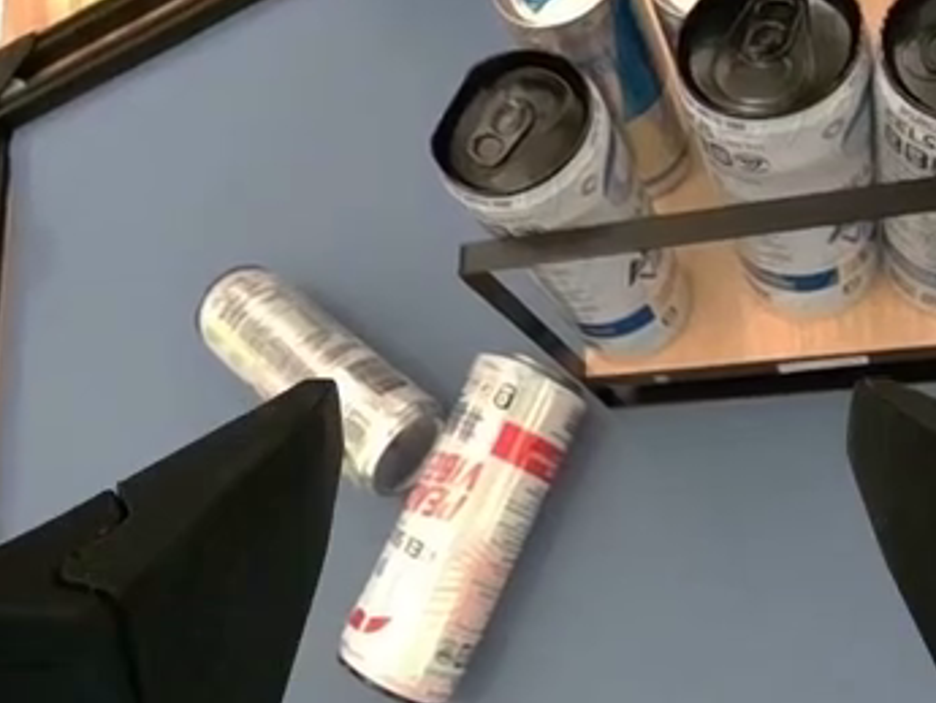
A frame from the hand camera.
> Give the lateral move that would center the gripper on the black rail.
Right: 0.074 meters.
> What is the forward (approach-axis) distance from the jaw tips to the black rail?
About 0.148 meters.
